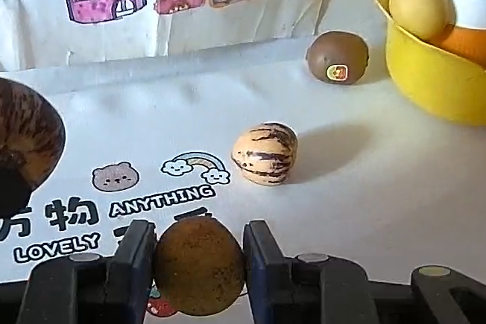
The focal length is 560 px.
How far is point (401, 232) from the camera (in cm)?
42.2
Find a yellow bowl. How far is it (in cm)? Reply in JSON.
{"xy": [451, 87], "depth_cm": 49.1}
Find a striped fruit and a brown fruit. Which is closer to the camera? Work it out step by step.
Striped fruit: pixel (264, 151), depth: about 43.7 cm
Brown fruit: pixel (198, 255), depth: about 12.5 cm
Compare the depths: 12.5 < 43.7
Closer to the camera: brown fruit
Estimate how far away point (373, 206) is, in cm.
44.4
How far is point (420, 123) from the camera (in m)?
0.536
